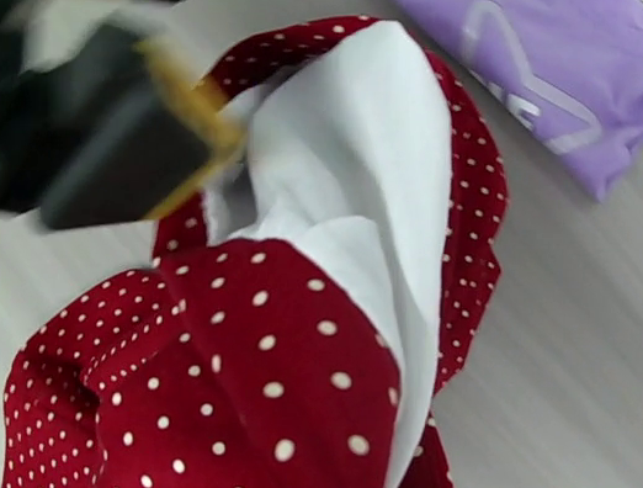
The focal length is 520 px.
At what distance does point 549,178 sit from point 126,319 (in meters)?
0.288

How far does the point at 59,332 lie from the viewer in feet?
0.916

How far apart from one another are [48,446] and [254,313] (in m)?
0.247

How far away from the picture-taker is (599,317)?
318 millimetres

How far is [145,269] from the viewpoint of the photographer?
293 mm

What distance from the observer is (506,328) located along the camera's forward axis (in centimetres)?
31.2

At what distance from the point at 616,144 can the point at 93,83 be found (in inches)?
13.10

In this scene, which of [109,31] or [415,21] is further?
[415,21]

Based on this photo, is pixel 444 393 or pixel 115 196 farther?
pixel 444 393

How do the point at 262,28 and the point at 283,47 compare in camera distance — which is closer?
the point at 283,47

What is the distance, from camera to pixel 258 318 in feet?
0.302

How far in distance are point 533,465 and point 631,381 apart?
0.096 m

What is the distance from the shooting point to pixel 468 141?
26.2cm

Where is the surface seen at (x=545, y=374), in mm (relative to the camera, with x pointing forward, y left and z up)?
(308, -145, -84)

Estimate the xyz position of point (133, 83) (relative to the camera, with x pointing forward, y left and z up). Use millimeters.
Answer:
(105, 42, 36)

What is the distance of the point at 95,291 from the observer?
28.4 cm

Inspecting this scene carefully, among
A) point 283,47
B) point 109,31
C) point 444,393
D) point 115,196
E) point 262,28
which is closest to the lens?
point 109,31

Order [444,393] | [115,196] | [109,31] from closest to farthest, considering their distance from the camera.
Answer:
[109,31]
[115,196]
[444,393]

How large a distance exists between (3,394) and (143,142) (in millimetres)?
267

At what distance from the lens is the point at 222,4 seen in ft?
1.113

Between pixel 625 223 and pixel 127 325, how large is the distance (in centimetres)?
34.2

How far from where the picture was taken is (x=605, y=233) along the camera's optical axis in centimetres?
32.9

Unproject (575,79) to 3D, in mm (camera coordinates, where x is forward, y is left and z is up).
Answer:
(316, -174, 118)
